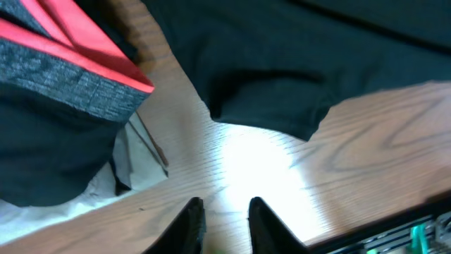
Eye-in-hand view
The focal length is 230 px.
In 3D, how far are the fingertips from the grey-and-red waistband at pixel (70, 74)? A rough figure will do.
175 millimeters.
